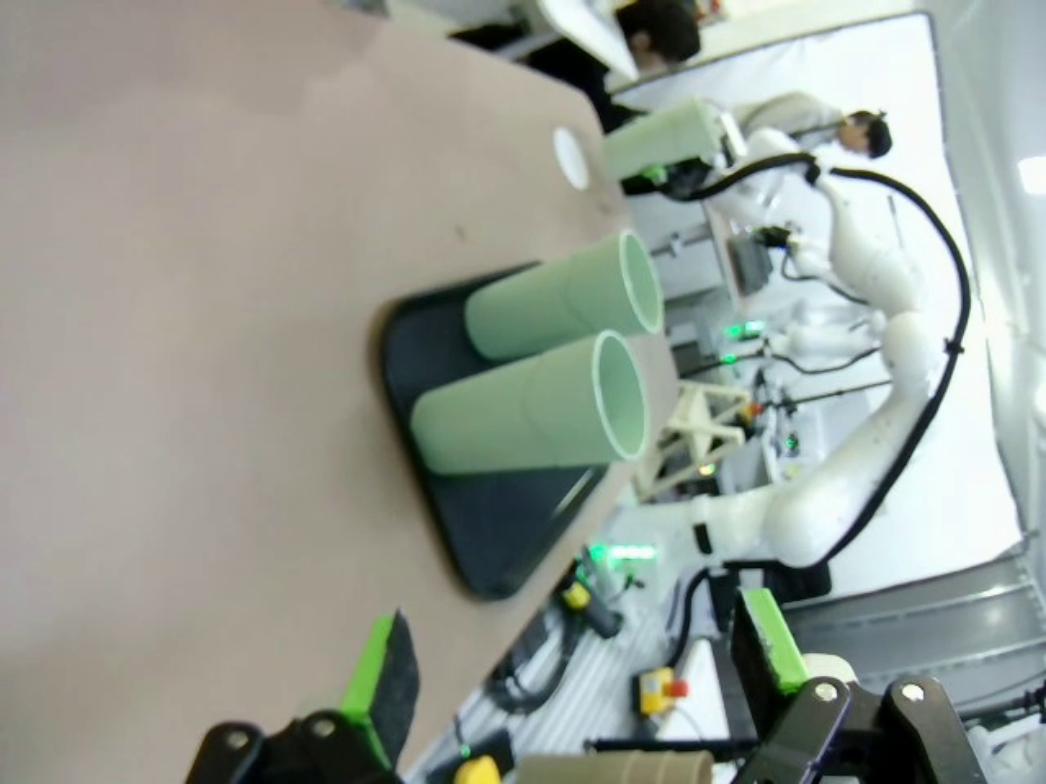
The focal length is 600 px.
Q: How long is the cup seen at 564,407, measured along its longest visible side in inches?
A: 6.7 in.
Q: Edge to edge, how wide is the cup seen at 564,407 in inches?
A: 2.8 in.
